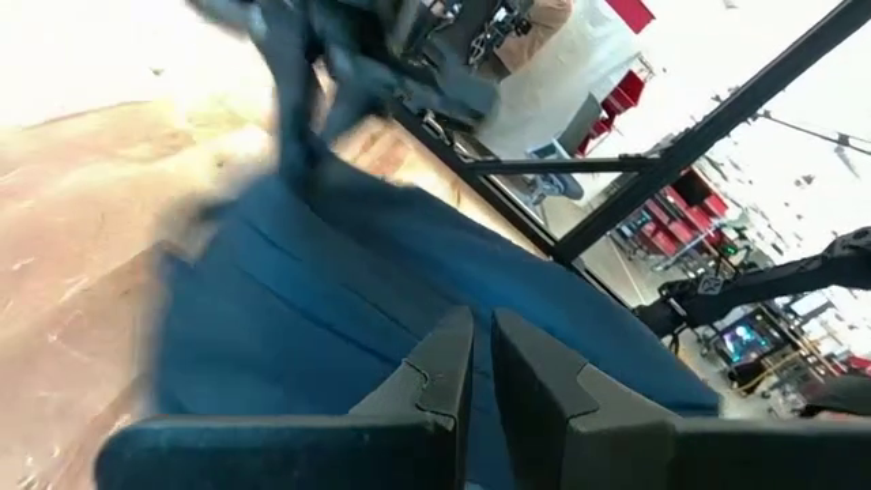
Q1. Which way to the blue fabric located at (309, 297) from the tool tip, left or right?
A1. left

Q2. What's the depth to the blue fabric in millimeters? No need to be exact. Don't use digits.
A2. two hundred fifty-nine millimetres

